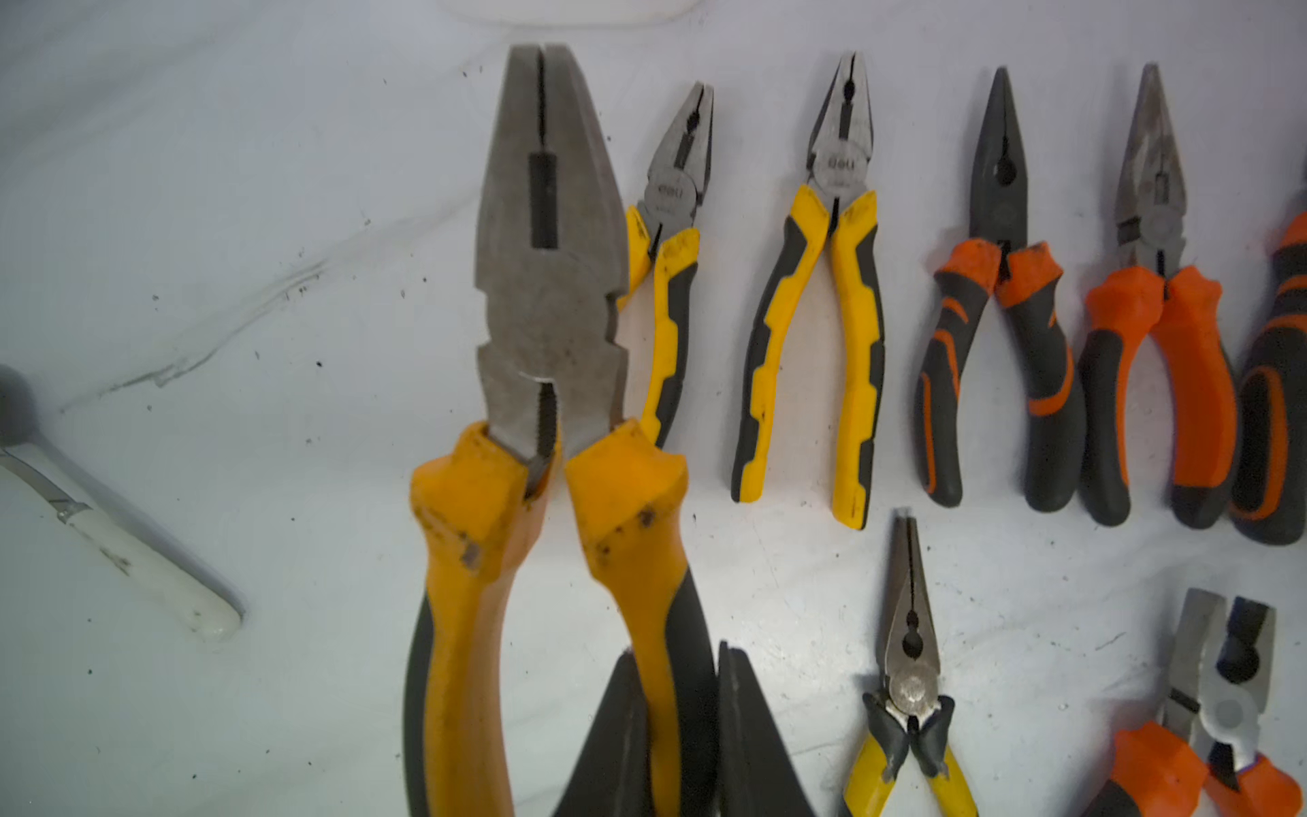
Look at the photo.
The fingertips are 9.7 cm off the table.
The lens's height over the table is 19.3 cm.
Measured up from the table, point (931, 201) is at 0.0 cm.
